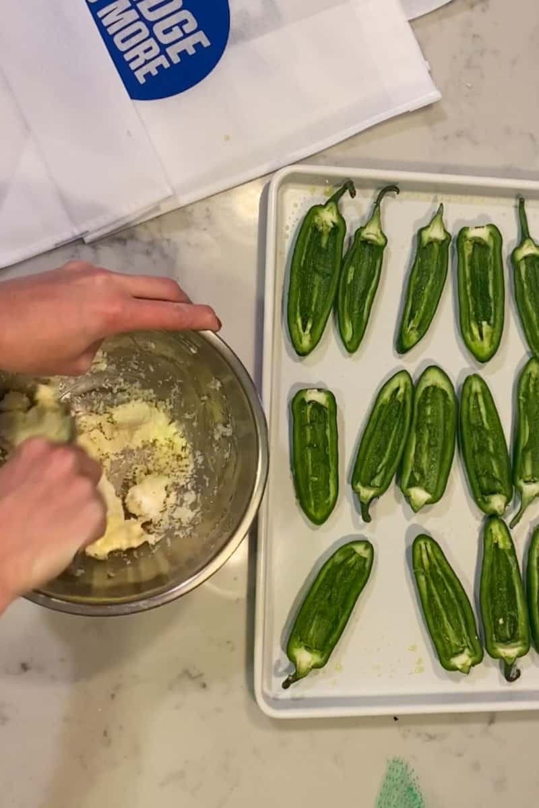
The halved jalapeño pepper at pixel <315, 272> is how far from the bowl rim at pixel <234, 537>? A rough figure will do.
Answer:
184 mm
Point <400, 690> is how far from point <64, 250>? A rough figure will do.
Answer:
329 mm
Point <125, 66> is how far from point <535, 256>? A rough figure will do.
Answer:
274 mm
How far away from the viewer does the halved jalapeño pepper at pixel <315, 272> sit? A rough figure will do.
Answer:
723 mm
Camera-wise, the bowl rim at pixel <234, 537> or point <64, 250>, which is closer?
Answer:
the bowl rim at pixel <234, 537>
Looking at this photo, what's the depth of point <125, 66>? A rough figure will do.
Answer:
720 mm
